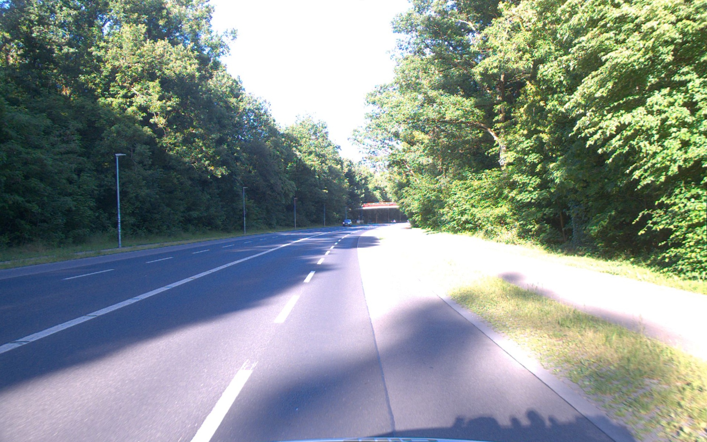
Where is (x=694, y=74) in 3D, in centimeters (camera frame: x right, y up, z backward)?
(812, 331, -1441)

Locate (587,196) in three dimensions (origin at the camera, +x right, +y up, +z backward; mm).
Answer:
(9505, 831, -24728)

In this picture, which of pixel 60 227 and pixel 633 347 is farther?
pixel 60 227

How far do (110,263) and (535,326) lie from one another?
16.7 meters

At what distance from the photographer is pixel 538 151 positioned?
93.2 ft

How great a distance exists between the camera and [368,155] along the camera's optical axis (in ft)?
242

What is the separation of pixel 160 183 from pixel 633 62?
1690 inches

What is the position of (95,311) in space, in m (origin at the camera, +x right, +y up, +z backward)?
(-4.41, -1.49, -9.92)

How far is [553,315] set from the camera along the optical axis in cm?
929

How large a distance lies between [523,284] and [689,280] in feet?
11.7

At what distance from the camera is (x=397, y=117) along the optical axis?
40113mm

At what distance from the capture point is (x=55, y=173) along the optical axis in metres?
30.9

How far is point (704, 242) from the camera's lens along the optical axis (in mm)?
13128

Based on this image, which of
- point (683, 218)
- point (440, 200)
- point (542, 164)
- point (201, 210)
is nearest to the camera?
point (683, 218)

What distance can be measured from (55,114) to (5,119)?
9317mm

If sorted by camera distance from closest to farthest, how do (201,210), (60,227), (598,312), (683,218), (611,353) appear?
(611,353), (598,312), (683,218), (60,227), (201,210)

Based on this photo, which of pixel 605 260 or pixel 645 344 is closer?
pixel 645 344

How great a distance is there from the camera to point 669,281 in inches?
530

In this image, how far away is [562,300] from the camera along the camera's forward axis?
1150cm

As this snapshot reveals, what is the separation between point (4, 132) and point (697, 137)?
92.5 ft

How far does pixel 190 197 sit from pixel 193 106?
14.7 meters

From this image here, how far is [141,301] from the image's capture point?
11.2 m

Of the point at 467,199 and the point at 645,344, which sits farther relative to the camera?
the point at 467,199
